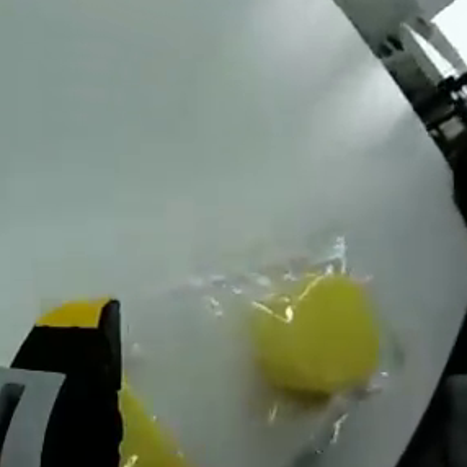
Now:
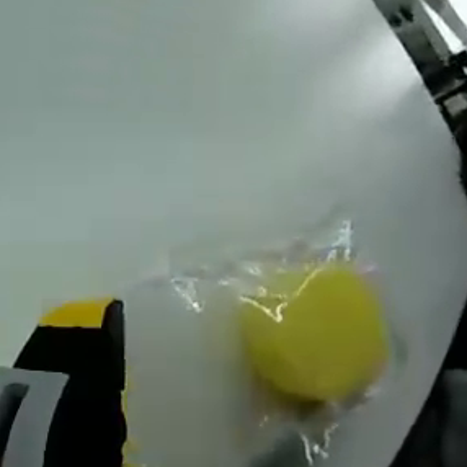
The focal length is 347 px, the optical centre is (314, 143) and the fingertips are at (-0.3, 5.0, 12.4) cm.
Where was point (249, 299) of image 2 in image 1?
[259, 304]
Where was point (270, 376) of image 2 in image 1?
[278, 374]
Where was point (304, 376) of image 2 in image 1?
[311, 372]
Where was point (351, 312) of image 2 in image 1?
[349, 314]
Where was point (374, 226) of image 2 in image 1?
[367, 243]
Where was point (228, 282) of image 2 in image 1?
[241, 290]
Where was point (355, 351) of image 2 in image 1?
[356, 351]
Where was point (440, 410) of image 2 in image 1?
[446, 415]
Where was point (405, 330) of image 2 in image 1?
[403, 336]
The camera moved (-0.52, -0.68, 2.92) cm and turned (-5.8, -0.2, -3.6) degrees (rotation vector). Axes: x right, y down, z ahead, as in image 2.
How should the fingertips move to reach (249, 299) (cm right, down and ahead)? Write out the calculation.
Match in image 1: (259, 304)
Lens distortion: too large to triangulate
Estimated depth: about 16.6 cm
Right of the camera: about -3.4 cm
Down from the camera: about 8.1 cm
From the fingertips = (right, down, depth) - fingertips = (-3.4, 8.1, 16.6) - (-0.3, 5.0, 12.4) = (-3.1, 3.1, 4.2) cm
Between the fingers? no
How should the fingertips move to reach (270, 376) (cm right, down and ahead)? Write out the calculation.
Match in image 1: (278, 374)
Lens distortion: large, but it mostly cancels out here
Without the rotation = (278, 374) rotated by (5.8, 0.2, 3.6) degrees = (269, 324)
Parallax in y = 324 - 376 = -52 px
Pixels from centre = 324 - 143 = 181 px
Depth = (focal length * move down - pixels from centre * move ahead) / parallax = (347 * (-0.68) - 181 * 2.92) / (-52) = (-235.96 - 528.52) / (-52) = -764.48 / (-52) = 14.7 cm
Right of the camera: about -2.3 cm
Down from the camera: about 11.9 cm
From the fingertips = (right, down, depth) - fingertips = (-2.3, 11.9, 14.7) - (-0.3, 5.0, 12.4) = (-2.0, 6.9, 2.3) cm
Between the fingers? no
